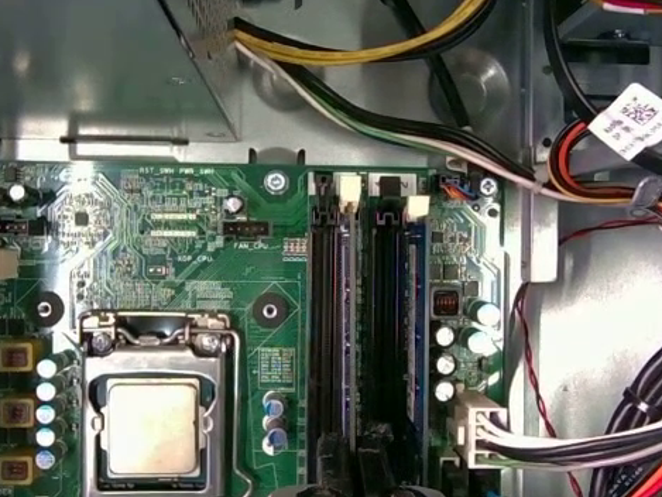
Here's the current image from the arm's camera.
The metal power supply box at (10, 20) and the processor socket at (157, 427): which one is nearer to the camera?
The metal power supply box
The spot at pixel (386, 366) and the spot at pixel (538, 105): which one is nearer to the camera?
The spot at pixel (386, 366)
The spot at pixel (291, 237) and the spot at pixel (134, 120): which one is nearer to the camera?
The spot at pixel (134, 120)
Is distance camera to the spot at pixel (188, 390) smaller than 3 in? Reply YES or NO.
NO
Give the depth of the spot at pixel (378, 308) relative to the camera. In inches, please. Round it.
Around 7 in
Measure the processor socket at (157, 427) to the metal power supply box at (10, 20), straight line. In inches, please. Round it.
Around 5 in
